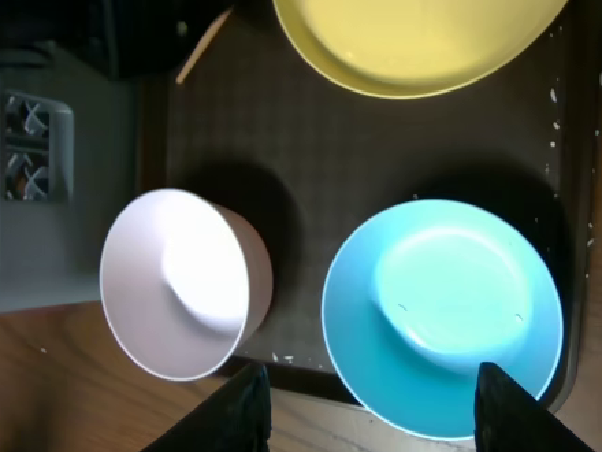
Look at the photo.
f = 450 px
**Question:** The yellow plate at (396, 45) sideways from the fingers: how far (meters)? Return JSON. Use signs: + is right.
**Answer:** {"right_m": 0.016}

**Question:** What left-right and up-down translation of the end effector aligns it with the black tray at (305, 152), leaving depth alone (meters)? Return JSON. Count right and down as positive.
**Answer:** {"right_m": -0.041, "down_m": -0.001}

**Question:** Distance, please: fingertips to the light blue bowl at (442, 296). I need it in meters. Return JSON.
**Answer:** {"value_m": 0.172}

